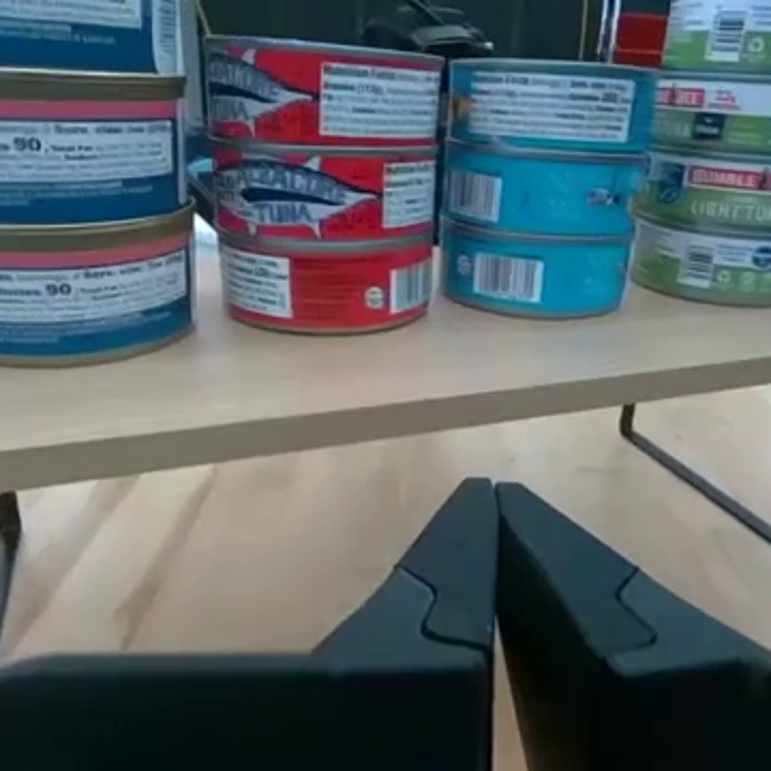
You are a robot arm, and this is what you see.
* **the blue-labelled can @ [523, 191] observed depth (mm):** 261
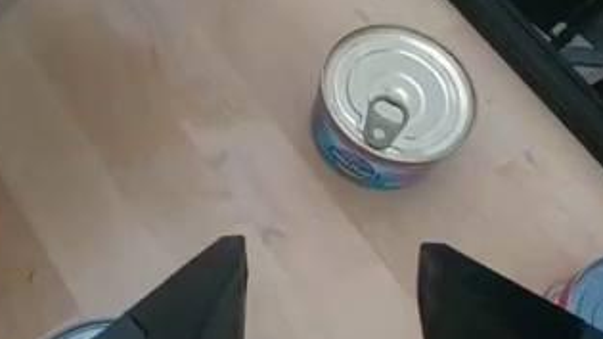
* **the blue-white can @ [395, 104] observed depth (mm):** 328
